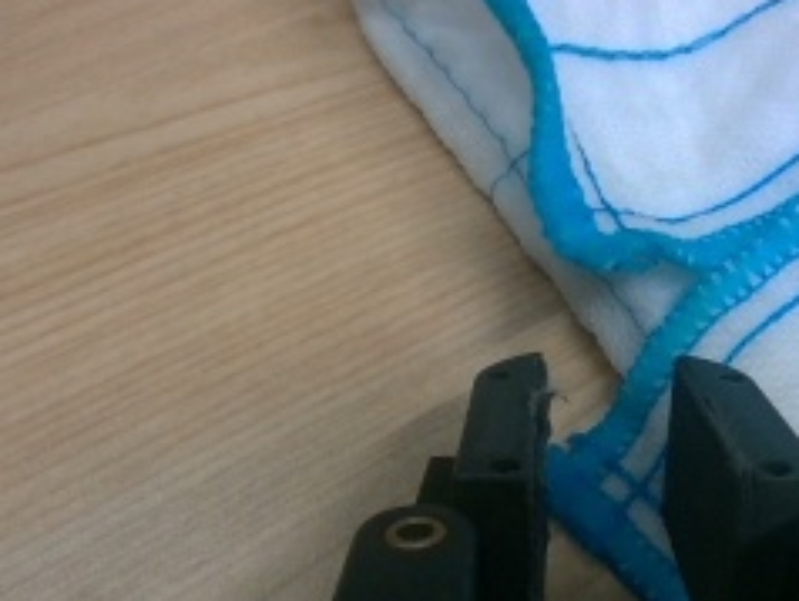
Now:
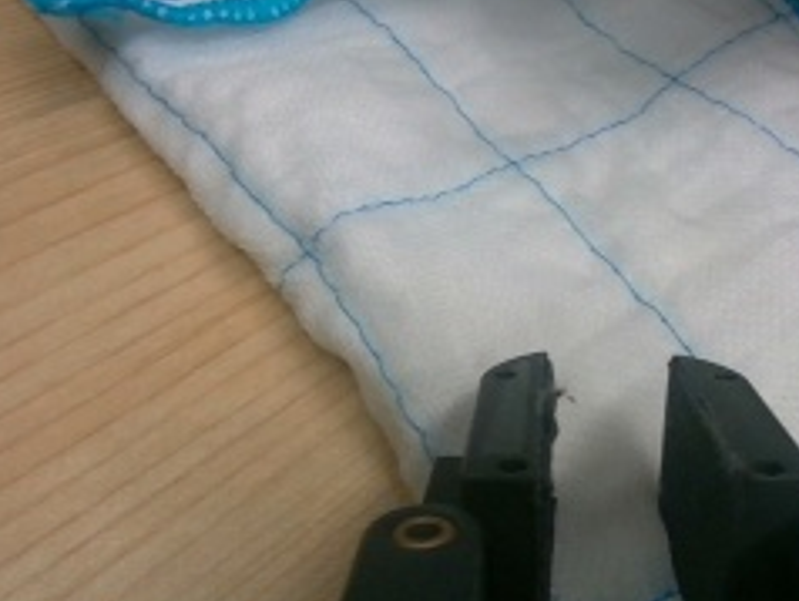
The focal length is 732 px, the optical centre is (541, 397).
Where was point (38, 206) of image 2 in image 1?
hidden
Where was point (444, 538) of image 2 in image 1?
on the gripper
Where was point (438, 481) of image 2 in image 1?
on the gripper
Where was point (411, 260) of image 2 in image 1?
out of view
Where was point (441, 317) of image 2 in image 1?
out of view
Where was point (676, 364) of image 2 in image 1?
on the gripper
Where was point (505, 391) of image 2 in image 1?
on the gripper
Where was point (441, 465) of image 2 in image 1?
on the gripper
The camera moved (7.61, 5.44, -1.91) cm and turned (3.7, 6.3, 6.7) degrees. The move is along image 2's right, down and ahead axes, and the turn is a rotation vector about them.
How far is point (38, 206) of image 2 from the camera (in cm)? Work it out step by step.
In image 1: hidden, so can't triangulate
Estimated depth: about 12.9 cm
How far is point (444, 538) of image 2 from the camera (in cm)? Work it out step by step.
In image 1: it moves with the camera, so can't triangulate
Estimated depth: about 6.8 cm
